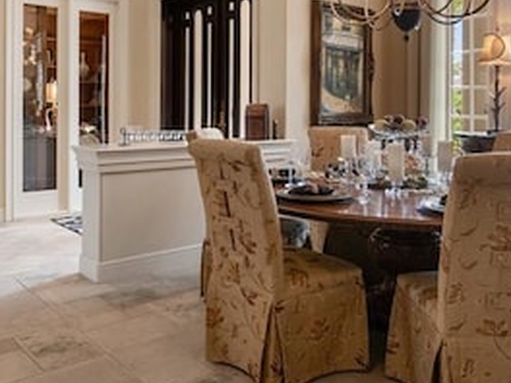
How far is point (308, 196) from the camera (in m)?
2.527
